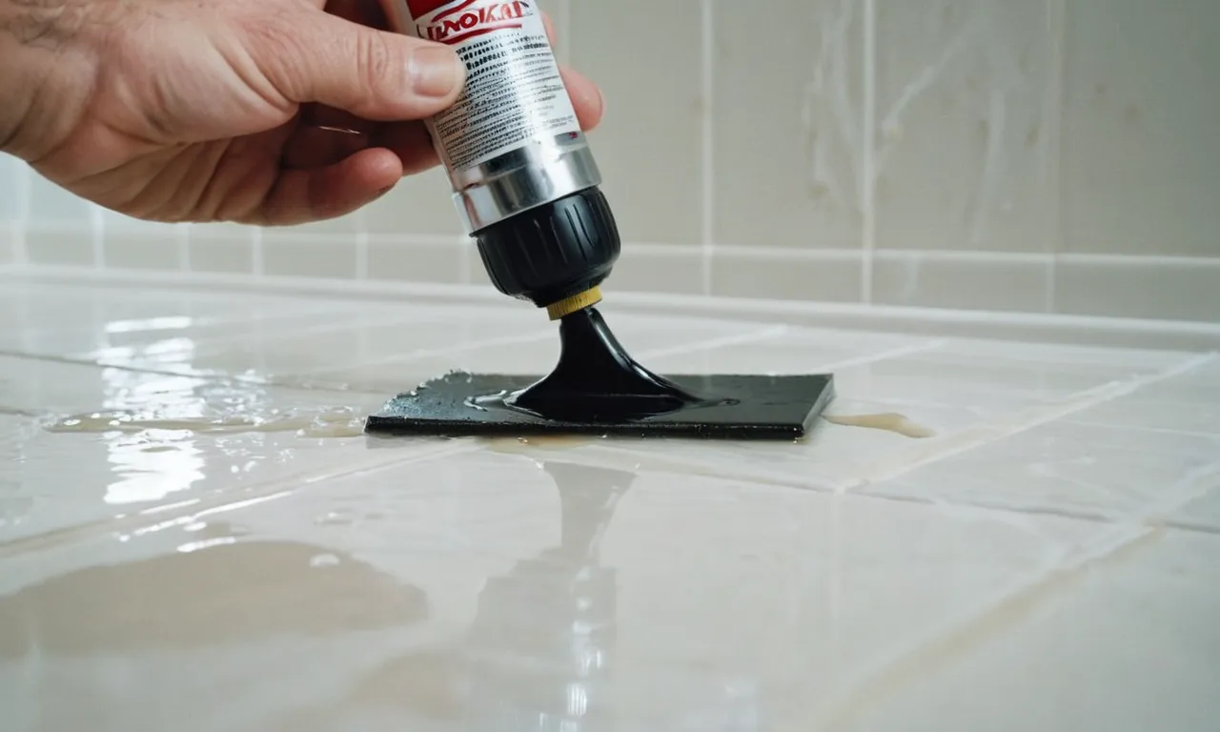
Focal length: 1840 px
Which has the lower depth value, the spot at column 946, row 282 or the black cap at column 552, row 248?
=> Between the spot at column 946, row 282 and the black cap at column 552, row 248, the one closer to the camera is the black cap at column 552, row 248.
Which has the lower depth value, the spot at column 1063, row 175 or the spot at column 381, row 52?
=> Between the spot at column 1063, row 175 and the spot at column 381, row 52, the one closer to the camera is the spot at column 381, row 52.
Give me the depth of the spot at column 1098, row 315. [mm]
=> The spot at column 1098, row 315 is at a depth of 778 millimeters.
Estimate the true distance between the black cap at column 552, row 248 and the spot at column 946, row 282. [mm]
=> Between the black cap at column 552, row 248 and the spot at column 946, row 282, the distance is 310 millimeters.
